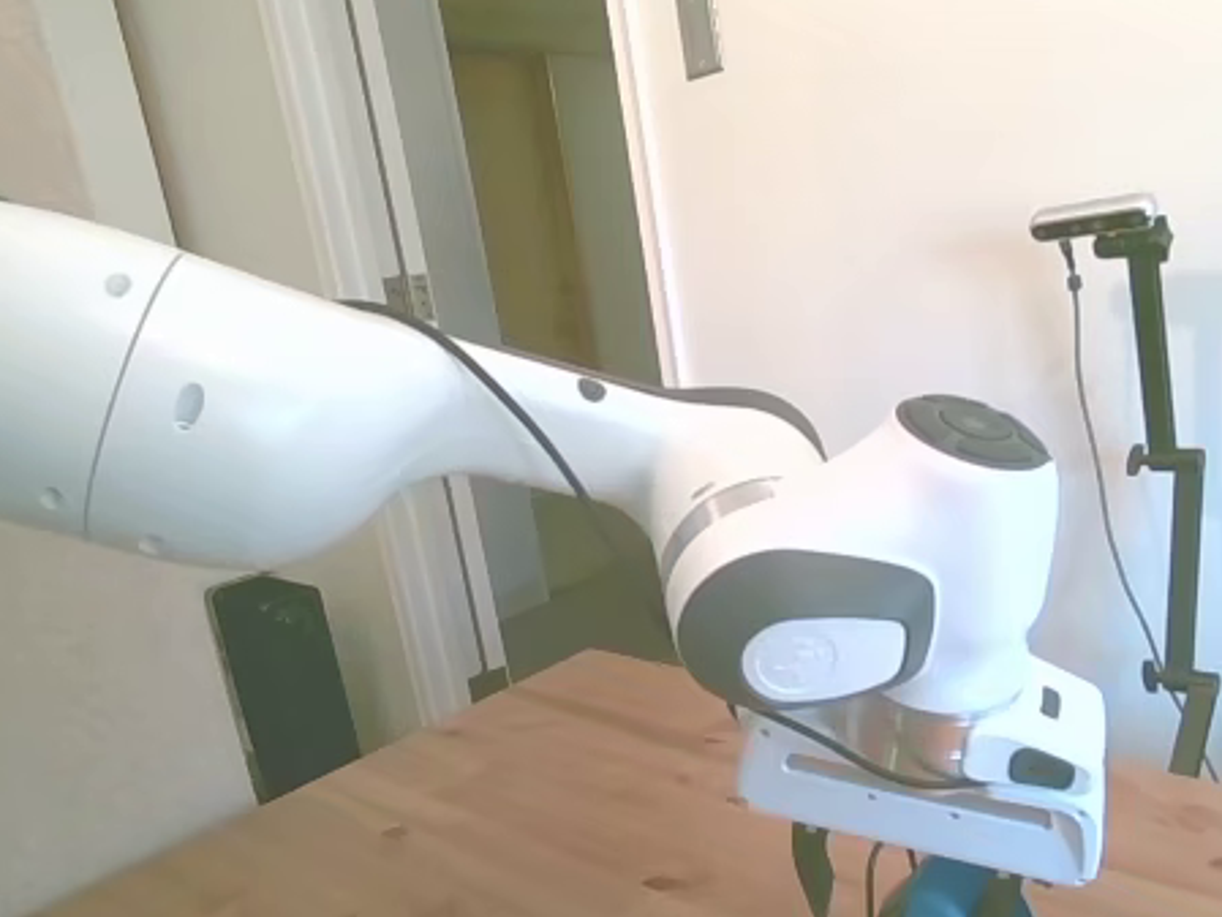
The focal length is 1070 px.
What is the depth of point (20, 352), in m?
0.328
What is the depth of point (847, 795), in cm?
57.5
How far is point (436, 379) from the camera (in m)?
0.438
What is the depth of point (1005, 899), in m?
0.590
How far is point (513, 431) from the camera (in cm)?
49.4
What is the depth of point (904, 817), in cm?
57.1
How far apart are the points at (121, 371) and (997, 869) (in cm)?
47.4
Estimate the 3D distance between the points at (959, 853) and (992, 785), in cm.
6.5
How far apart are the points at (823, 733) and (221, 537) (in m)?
0.308
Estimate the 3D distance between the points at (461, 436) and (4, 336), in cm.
18.0
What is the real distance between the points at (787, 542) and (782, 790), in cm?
20.3
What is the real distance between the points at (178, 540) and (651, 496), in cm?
21.9
